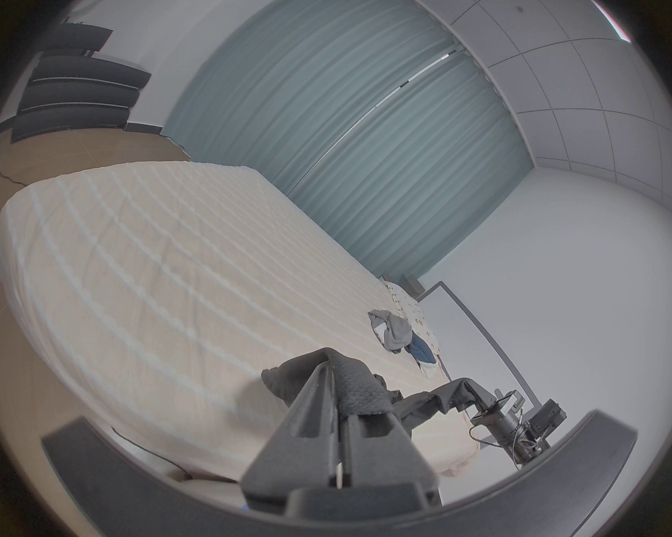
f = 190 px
[request] Tell me how far into the scene the point at column 252, row 128 sits, measured from the camera.
[reply] 1.31 metres.
[request] Camera-wise, the point at column 362, row 305 or the point at column 439, row 347, which is closer?
[reply] The point at column 362, row 305.
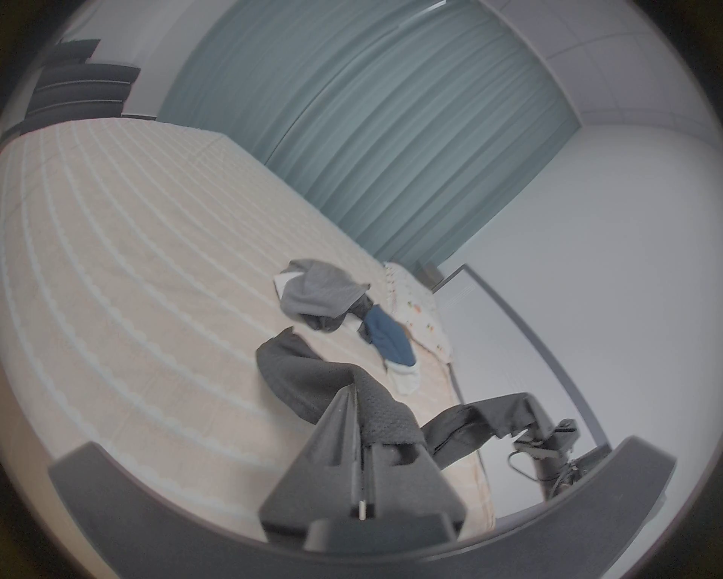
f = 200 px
[request] Tell me how far into the scene the point at column 420, row 199 sits, measured from the camera.
[reply] 1.43 metres.
[request] Camera-wise, the point at column 485, row 201 or the point at column 481, row 301, which is closer?
[reply] The point at column 481, row 301.
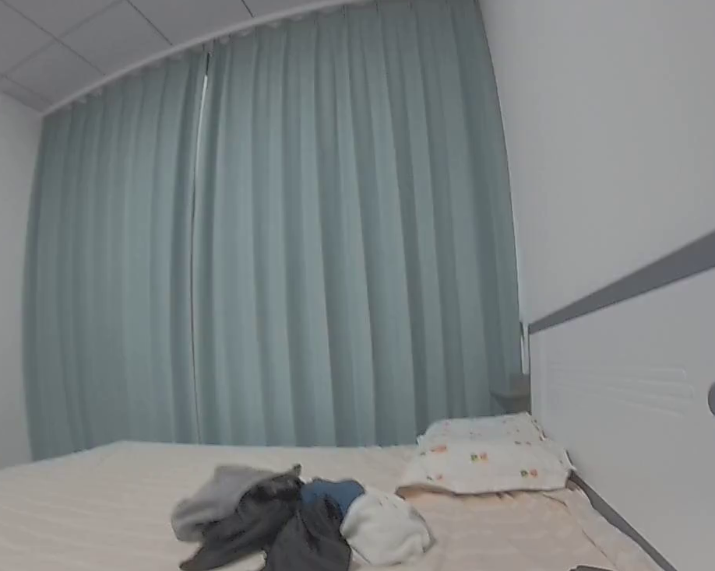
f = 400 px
[request] Tell me how far into the scene the point at column 172, row 190 sits, measured from the camera.
[reply] 2.32 metres.
[request] Camera-wise, the point at column 202, row 322 or the point at column 624, row 362, which is closer?
[reply] The point at column 624, row 362.
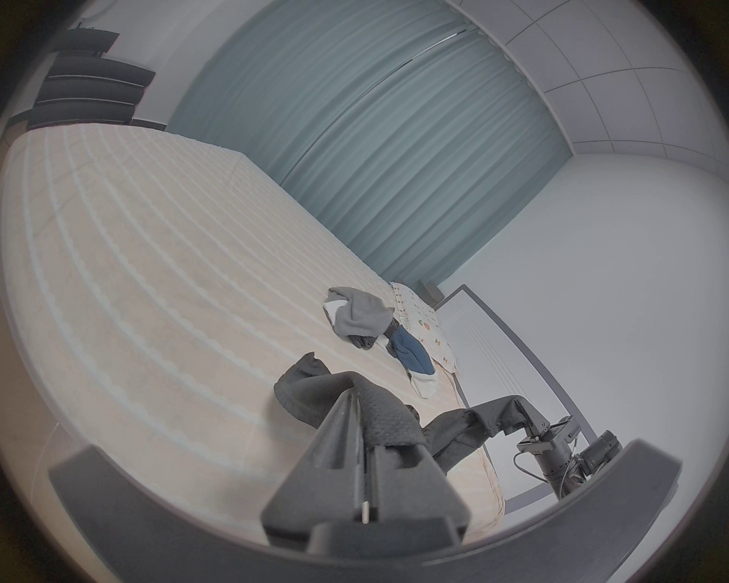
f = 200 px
[request] Tell me how far into the scene the point at column 365, row 339 sits, measured from the camera.
[reply] 0.59 metres.
[request] Camera-wise, the point at column 445, row 379 or the point at column 452, row 238, which is closer?
[reply] The point at column 445, row 379.
